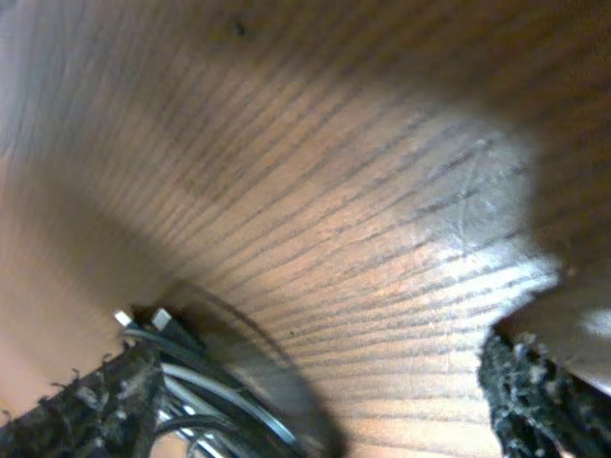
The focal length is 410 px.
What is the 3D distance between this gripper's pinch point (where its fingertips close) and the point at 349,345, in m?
0.026

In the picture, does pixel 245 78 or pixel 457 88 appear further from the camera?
pixel 245 78

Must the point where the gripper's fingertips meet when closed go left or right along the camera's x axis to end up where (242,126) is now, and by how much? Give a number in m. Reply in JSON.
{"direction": "left", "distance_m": 0.018}

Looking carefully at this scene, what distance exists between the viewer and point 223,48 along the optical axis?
87 mm

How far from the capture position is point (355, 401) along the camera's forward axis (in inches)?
5.31

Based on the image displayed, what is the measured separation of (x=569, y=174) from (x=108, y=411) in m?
0.088

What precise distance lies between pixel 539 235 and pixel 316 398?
0.340 ft

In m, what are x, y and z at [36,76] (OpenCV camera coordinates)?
(-0.085, -0.048, 0.133)

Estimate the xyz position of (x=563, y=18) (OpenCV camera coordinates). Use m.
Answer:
(0.035, -0.028, 0.054)

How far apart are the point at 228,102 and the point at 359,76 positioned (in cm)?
3.4

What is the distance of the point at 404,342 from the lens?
0.106 meters

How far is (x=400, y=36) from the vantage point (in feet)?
0.218

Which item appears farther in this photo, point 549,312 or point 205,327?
point 205,327

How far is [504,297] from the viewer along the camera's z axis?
82 millimetres

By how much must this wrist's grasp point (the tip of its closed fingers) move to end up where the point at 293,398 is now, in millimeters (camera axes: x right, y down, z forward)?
(-8, 30, 63)

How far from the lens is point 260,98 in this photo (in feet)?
0.292

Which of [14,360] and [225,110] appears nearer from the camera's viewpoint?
[225,110]

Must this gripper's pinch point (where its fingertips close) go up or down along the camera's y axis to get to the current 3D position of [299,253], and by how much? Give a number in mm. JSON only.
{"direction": "up", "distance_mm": 28}

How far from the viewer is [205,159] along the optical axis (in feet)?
0.360

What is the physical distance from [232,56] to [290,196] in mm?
33

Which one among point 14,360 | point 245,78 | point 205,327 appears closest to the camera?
point 245,78

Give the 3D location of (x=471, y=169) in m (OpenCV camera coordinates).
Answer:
(0.029, -0.010, 0.072)

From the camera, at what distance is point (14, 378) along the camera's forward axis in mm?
567

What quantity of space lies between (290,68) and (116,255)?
126 mm

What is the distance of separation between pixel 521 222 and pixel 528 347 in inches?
1.10

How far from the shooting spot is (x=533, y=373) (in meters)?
0.075

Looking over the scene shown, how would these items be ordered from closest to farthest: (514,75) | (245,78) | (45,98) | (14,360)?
1. (514,75)
2. (245,78)
3. (45,98)
4. (14,360)
